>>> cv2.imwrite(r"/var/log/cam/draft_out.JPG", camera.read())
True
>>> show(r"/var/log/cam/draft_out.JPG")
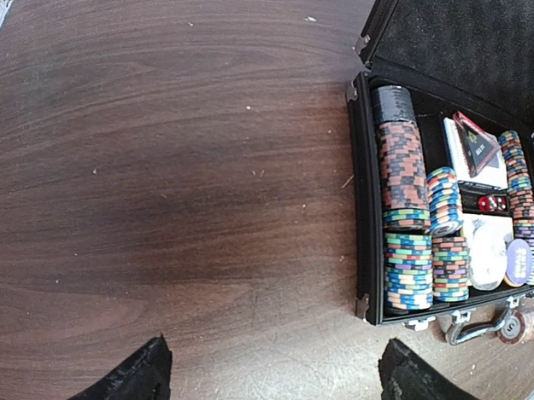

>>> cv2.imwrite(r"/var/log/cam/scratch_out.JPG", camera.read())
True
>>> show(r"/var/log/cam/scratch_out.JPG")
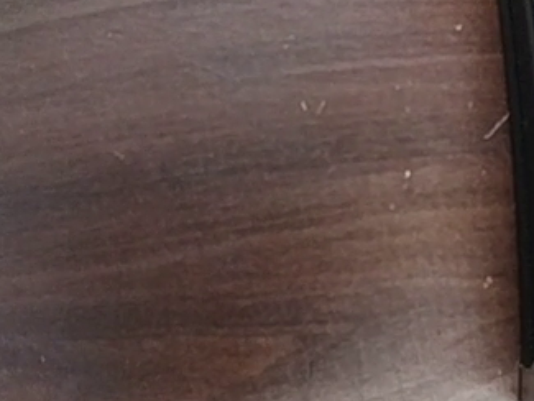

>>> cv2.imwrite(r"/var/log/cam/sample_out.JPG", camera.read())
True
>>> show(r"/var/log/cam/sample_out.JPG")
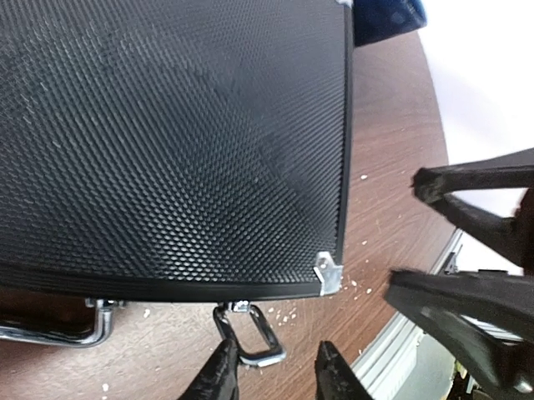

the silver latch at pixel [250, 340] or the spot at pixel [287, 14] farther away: the silver latch at pixel [250, 340]
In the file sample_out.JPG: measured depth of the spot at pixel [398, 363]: 32.8 cm
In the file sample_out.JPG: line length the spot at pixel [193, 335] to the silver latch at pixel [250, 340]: 4.3 cm
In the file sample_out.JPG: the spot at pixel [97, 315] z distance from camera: 9.9 cm
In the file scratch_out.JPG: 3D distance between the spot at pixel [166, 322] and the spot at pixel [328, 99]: 9.7 cm
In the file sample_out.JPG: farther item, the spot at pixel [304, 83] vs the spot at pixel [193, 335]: the spot at pixel [193, 335]
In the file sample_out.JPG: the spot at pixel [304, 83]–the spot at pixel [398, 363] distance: 38.1 cm
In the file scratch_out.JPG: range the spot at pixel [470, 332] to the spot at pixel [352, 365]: 4.5 cm
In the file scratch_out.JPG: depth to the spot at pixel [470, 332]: 18.5 cm
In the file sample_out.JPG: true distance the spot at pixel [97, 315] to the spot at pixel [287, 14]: 16.6 cm
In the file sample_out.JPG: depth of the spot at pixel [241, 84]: 9.9 cm
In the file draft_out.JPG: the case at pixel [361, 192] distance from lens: 21.6 cm
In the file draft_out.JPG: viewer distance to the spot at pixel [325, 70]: 25.2 cm
